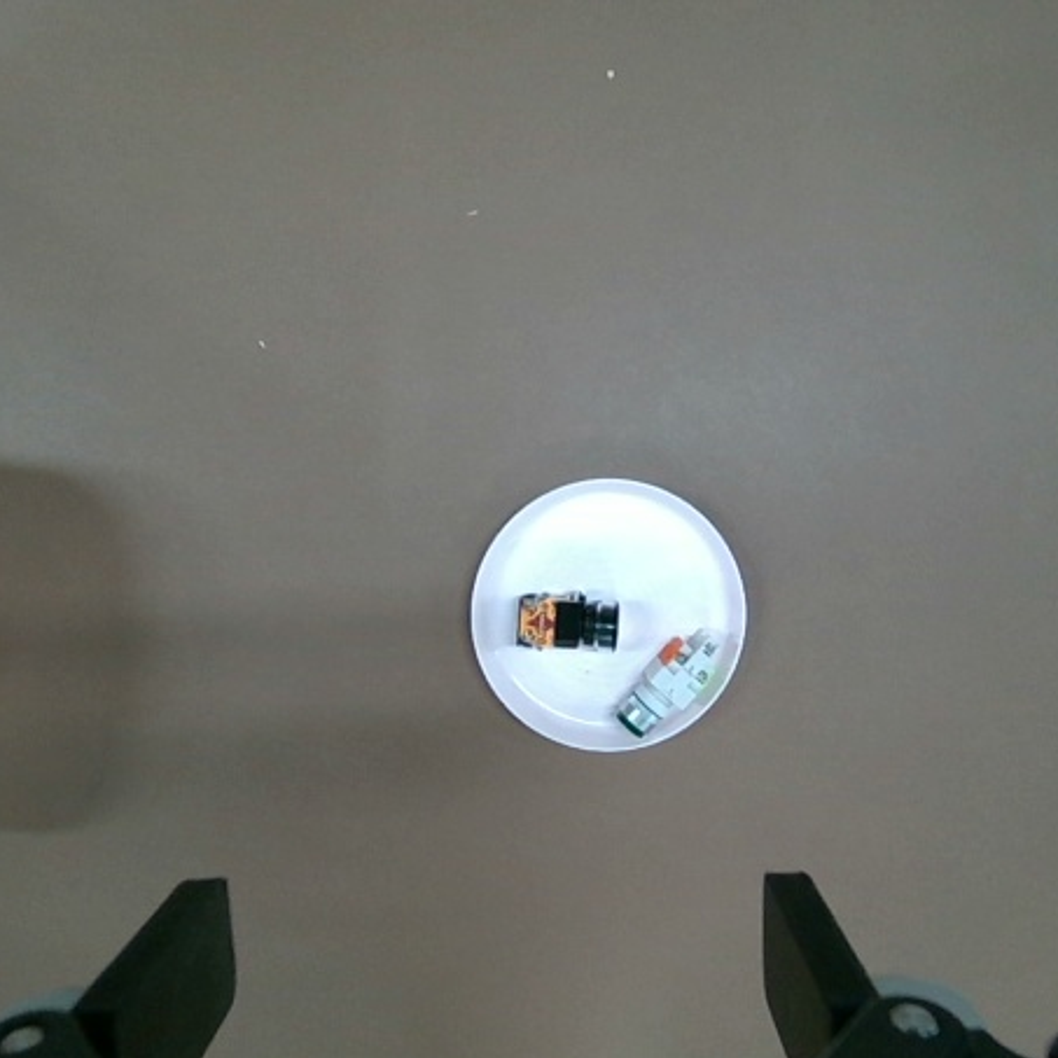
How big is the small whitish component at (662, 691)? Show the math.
True span ≈ 8.6 cm
Edges: (627, 727), (717, 636)
Span in the image = √((717 − 627)² + (727 − 636)²) = 128 px
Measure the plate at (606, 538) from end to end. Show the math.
True span ≈ 18.6 cm
Edges: (470, 615), (746, 615)
Span in the image = 746 − 470 = 276 px
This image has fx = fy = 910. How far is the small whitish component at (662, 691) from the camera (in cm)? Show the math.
Distance = focal length × true span / span in the image = 910 × 8.6 / 128 = 61.1 cm
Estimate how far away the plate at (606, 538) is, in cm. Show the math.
Distance = focal length × true span / span in the image = 910 × 18.6 / 276 = 61.3 cm
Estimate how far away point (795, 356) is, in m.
0.609
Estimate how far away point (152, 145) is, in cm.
59.9
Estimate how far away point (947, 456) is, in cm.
61.3
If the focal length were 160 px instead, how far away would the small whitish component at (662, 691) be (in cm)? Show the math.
Distance = focal length × true span / span in the image = 160 × 8.6 / 128 = 10.8 cm
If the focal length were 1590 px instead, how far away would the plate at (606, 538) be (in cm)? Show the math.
Distance = focal length × true span / span in the image = 1590 × 18.6 / 276 = 107.2 cm
